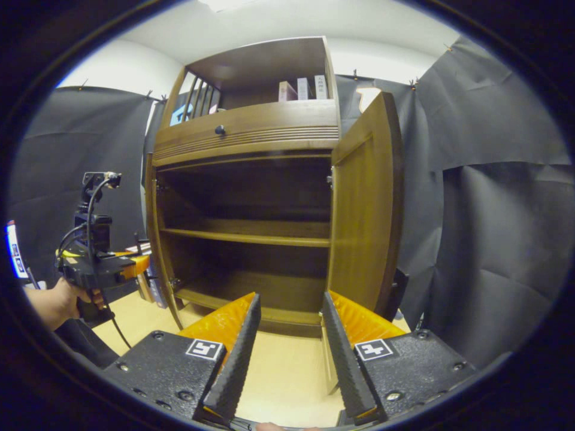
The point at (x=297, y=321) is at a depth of 47.8 cm.
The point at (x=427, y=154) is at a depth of 84.4 cm.
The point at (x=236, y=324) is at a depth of 9.2 cm.
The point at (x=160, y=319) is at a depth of 52.2 cm.
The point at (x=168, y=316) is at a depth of 55.1 cm.
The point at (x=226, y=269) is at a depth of 80.5 cm.
